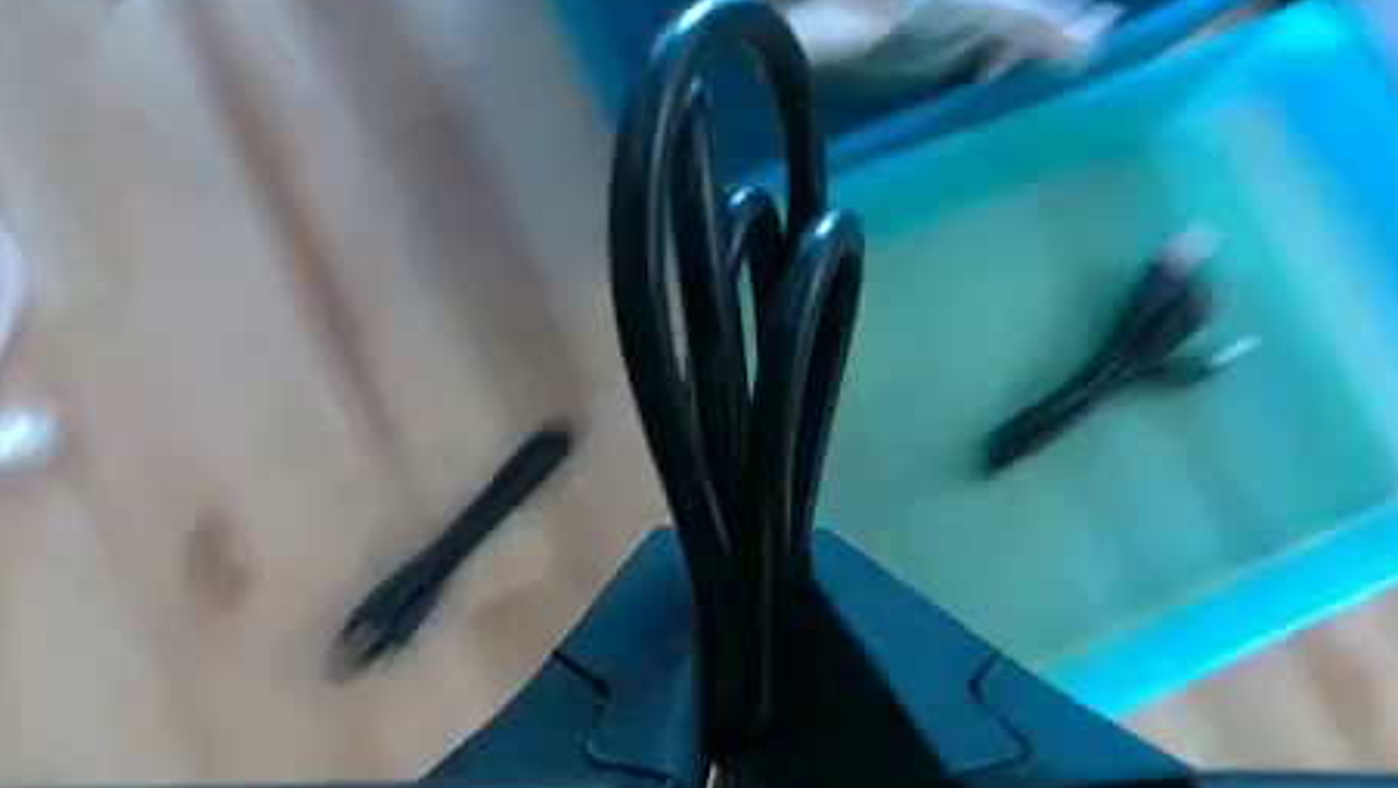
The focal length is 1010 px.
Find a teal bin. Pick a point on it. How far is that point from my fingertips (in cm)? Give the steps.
Where the fingertips would meet: pixel (755, 570), depth ≈ 10.9 cm
Teal bin: pixel (1272, 488), depth ≈ 37.7 cm
Forward = object depth − fingertip depth = 37.7 − 10.9 = 26.8 cm
Right of the fingertips ≈ 22.2 cm
Down from the fingertips ≈ 1.5 cm
Straight-line distance = √(forward² + right² + down²) = √(26.8² + 22.2² + 1.5²) = 34.8 cm
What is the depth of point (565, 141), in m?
0.390
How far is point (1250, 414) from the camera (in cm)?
38.2
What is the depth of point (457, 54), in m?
0.394
